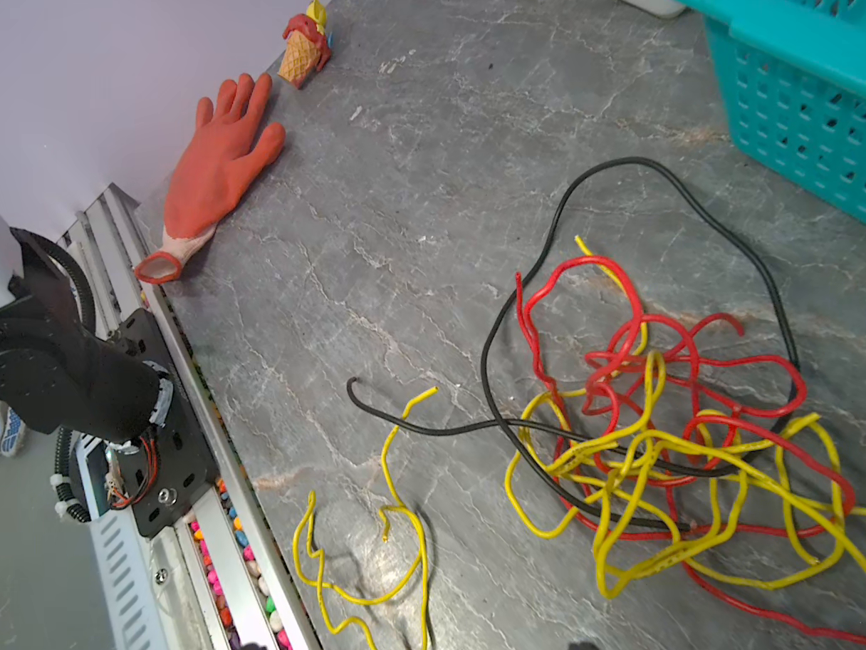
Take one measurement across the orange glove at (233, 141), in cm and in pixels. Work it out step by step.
True size ≈ 19.1 cm
Edges: (189, 257), (258, 78)
Apparent size = √((258 − 189)² + (257 − 78)²) = 192 px
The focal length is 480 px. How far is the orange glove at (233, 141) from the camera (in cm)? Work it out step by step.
Distance = focal length × true size ÷ apparent size = 480 × 19.1 ÷ 192 = 47.8 cm
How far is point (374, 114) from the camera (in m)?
0.409
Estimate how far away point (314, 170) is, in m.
0.418
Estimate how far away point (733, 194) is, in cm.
25.9
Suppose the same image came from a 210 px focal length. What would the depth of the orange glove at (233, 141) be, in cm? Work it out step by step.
Distance = focal length × true size ÷ apparent size = 210 × 19.1 ÷ 192 = 20.9 cm
